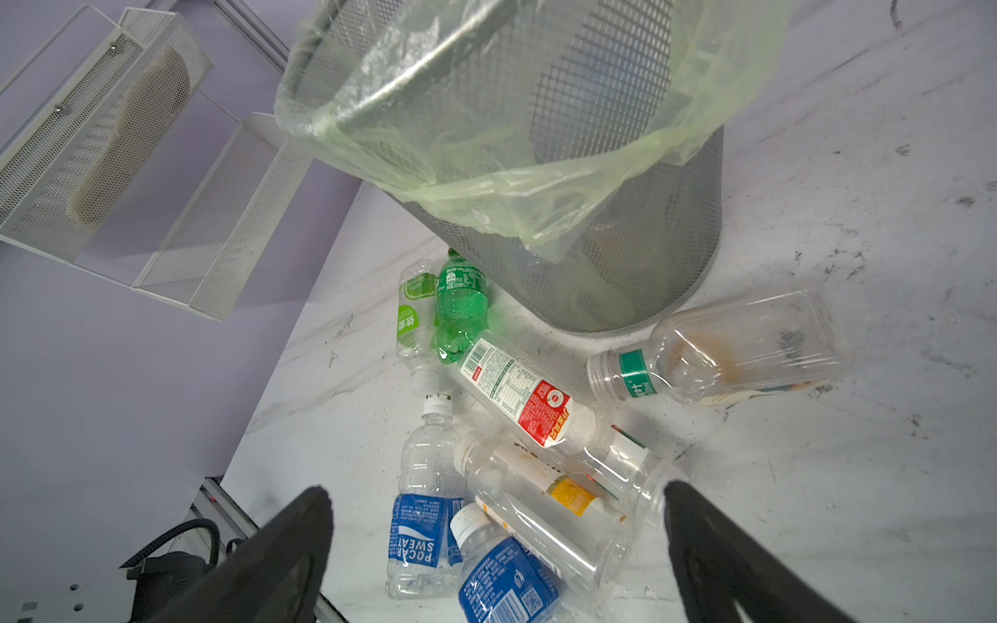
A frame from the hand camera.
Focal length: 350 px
To place the pale green label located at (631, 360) at the white cap located at (469, 520), which direction across the image would it travel, left or right? Left.
For a robot that picked up the green bottle, which way would it carry it to reach the pale green label, left or right in the frame? Right.
Would the gripper's fingertips pass the pale green label on a forward move of 40 cm? (yes/no) Yes.
Suppose the gripper extends 8 cm forward. Do the fingertips end up beyond the point level with the white cap located at (469, 520)? (yes/no) No.
To reach the white cap located at (469, 520) in this image, which way should the pale green label go vertically? Down.
Determine whether the green bottle is down or up from the white cap located at (469, 520) in the image. Up.
